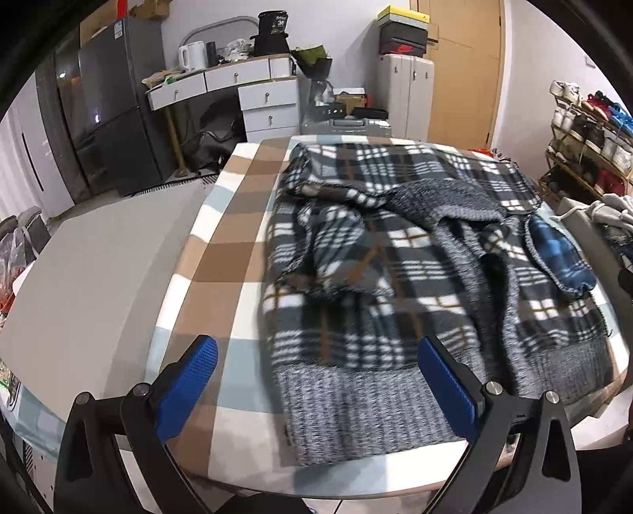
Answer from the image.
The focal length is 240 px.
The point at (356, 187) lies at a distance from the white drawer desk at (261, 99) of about 115.6 centimetres.
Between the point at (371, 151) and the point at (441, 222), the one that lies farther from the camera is the point at (371, 151).
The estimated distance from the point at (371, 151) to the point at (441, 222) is 16.4 centimetres.
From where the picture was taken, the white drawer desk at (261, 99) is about 102.9 centimetres away.
